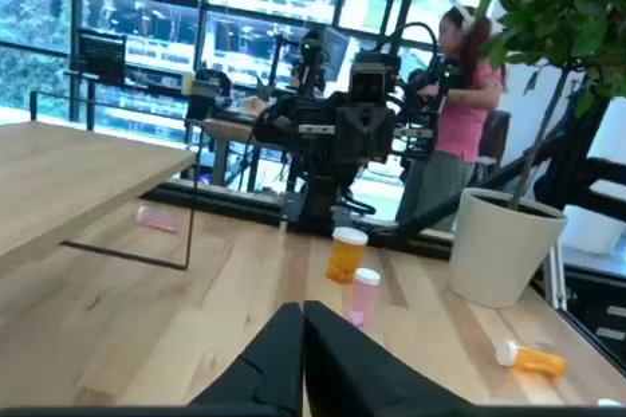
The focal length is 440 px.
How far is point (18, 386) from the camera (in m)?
0.315
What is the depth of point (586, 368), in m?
0.485
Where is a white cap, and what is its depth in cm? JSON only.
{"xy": [350, 235], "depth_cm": 57.3}
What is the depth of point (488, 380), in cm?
43.1
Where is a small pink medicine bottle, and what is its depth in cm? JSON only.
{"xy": [367, 279], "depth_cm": 46.3}
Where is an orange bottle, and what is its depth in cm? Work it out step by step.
Location: (522, 357)
Edge pixels: (497, 351), (566, 366)
Span in pixels = sqrt((566 - 497)^2 + (366 - 351)^2) = 71 px
Real span: about 7.1 cm
Depth = focal length * real span / span in pixels = 440 * 7.1 / 71 = 44.0 cm
